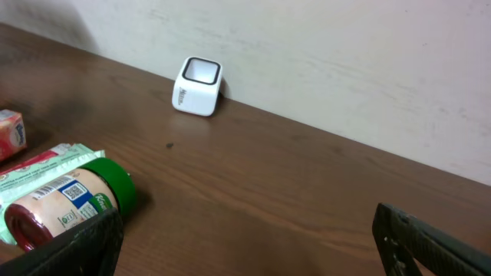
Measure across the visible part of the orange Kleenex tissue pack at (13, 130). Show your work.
Actual span ≈ 5.2 cm
Edge pixels: (13, 111), (13, 153)
Apparent span = 153 − 111 = 42 px
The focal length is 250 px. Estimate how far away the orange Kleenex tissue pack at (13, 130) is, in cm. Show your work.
Distance from the camera = focal length × actual span ÷ apparent span = 250 × 5.2 ÷ 42 = 31.0 cm
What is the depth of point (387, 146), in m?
0.58
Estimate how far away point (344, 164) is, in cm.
48.5
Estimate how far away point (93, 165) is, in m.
0.24
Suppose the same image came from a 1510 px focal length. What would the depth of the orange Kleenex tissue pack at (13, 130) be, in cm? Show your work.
Distance from the camera = focal length × actual span ÷ apparent span = 1510 × 5.2 ÷ 42 = 187.0 cm
